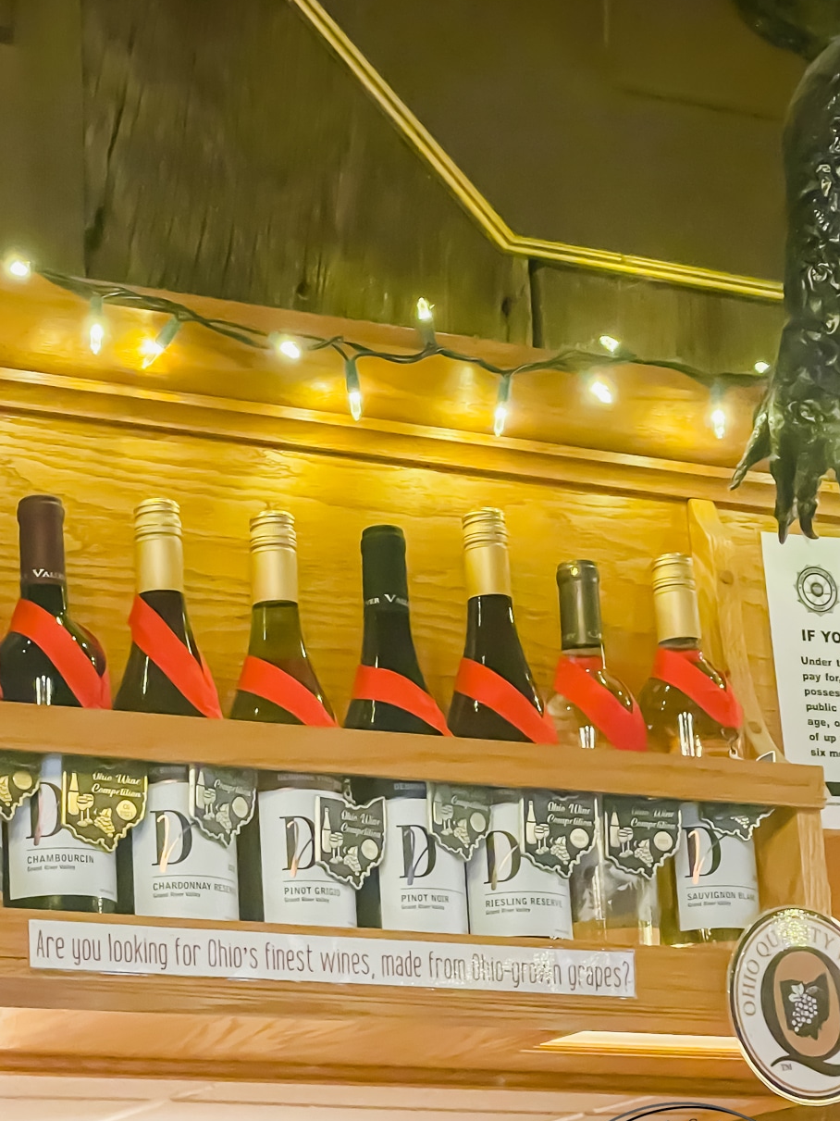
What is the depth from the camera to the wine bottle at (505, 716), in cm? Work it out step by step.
Edge pixels: (481, 508), (527, 935)
True size across the line of sight ≈ 37.0 cm
Apparent size = √((527 - 481)² + (935 - 508)²) = 429 px
Focal length ≈ 1980 px
Distance from the camera = focal length · true size / apparent size = 1980 · 37.0 / 429 = 170.8 cm
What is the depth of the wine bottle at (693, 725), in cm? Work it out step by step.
Edge pixels: (671, 553), (710, 943)
True size across the line of sight ≈ 36.3 cm
Apparent size = √((710 - 671)² + (943 - 553)²) = 392 px
Distance from the camera = focal length · true size / apparent size = 1980 · 36.3 / 392 = 183.4 cm
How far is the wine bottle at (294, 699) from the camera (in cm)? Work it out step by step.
Edge pixels: (279, 512), (300, 925)
True size across the line of sight ≈ 31.6 cm
Apparent size = √((300 - 279)² + (925 - 512)²) = 414 px
Distance from the camera = focal length · true size / apparent size = 1980 · 31.6 / 414 = 151.1 cm
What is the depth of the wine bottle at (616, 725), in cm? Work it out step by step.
Edge pixels: (582, 561), (625, 945)
True size across the line of sight ≈ 34.4 cm
Apparent size = √((625 - 582)² + (945 - 561)²) = 386 px
Distance from the camera = focal length · true size / apparent size = 1980 · 34.4 / 386 = 176.5 cm
